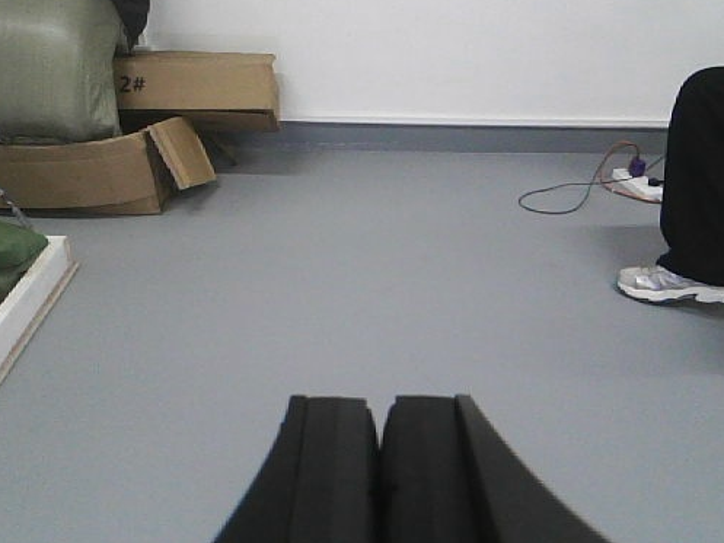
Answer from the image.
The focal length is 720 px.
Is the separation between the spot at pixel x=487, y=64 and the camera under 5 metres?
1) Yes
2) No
1

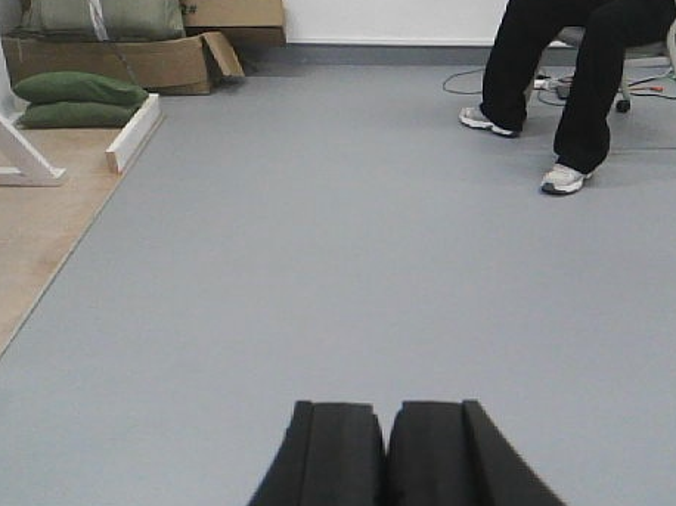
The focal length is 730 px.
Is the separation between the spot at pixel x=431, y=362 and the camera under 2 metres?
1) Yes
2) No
1

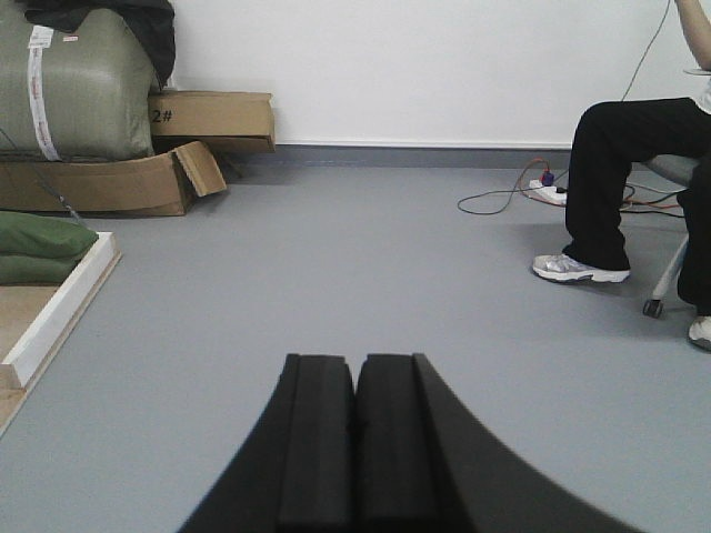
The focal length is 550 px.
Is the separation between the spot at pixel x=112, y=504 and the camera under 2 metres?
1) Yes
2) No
1

